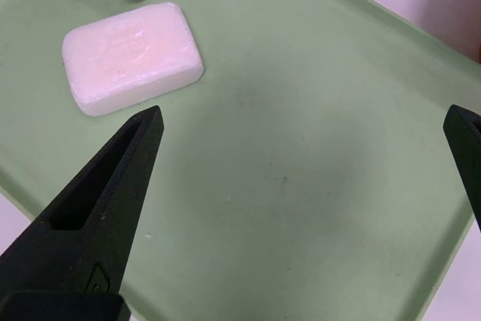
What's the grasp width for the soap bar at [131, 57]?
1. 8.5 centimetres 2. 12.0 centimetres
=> 1
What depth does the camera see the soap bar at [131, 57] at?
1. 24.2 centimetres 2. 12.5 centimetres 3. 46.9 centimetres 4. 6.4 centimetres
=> 1
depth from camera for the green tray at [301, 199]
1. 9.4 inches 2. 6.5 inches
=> 1
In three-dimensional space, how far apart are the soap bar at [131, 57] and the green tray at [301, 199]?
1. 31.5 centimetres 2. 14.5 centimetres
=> 2
